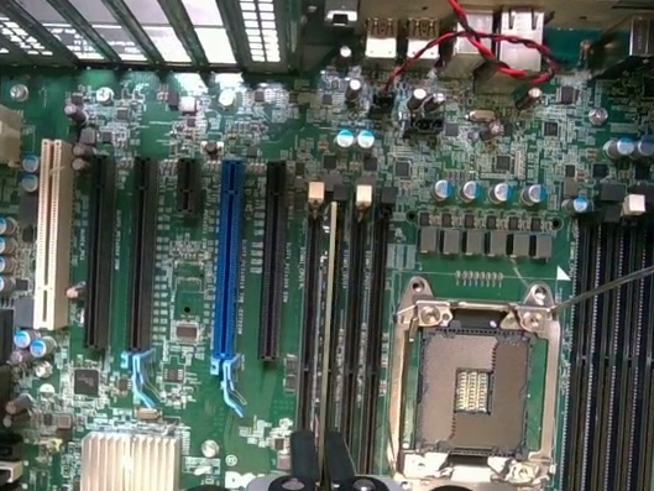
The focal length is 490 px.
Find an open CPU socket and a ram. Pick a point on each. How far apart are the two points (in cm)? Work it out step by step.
Open CPU socket: pixel (475, 385), depth ≈ 22.5 cm
Ram: pixel (329, 311), depth ≈ 22.6 cm
Gap in the image plane ≈ 7.6 cm
Depth gap = 22.6 - 22.5 = 0.1 cm
Distance = √(gap in the image plane² + depth gap²) = √(7.6² + 0.1²) = 7.6 cm
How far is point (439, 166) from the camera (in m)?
0.23
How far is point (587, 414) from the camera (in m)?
0.22
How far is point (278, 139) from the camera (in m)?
0.23
